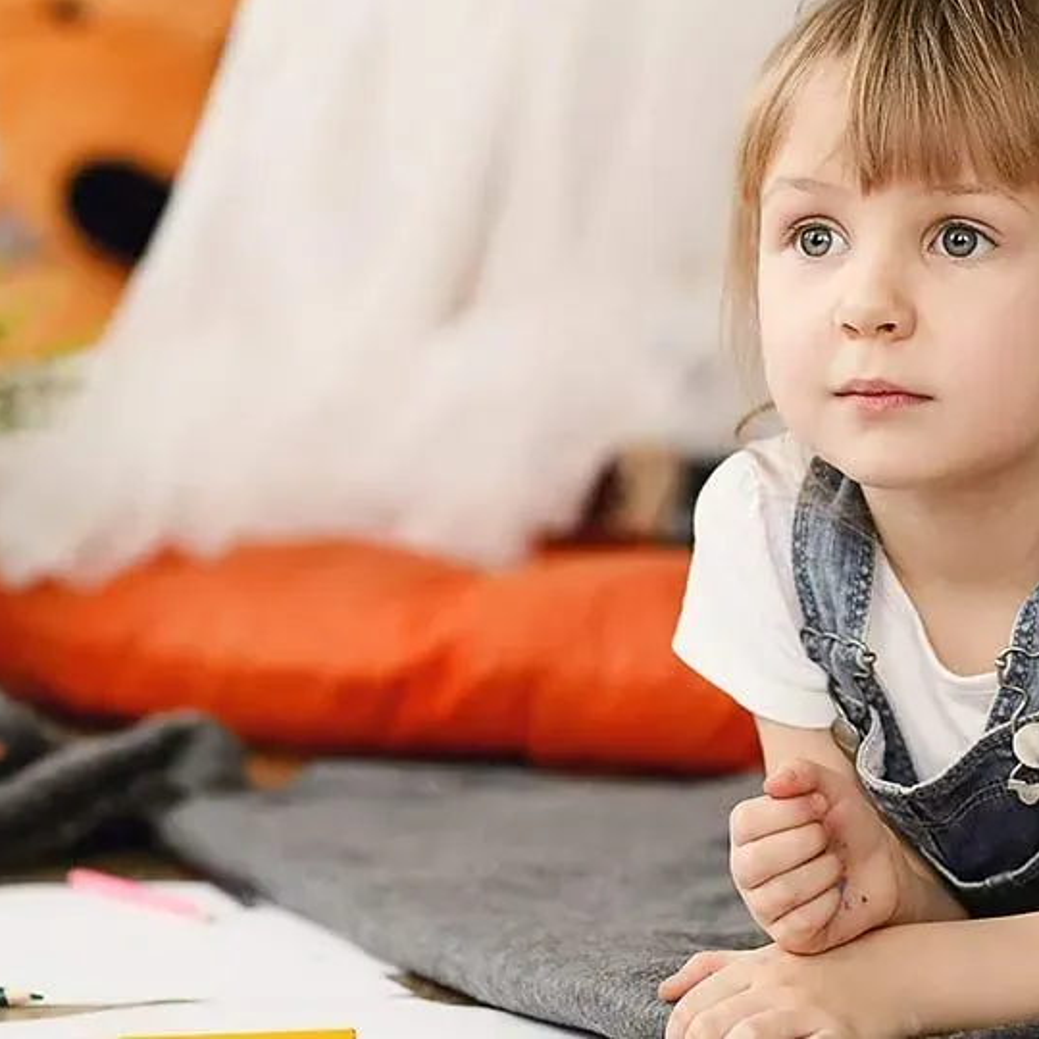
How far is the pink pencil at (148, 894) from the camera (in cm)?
211.3
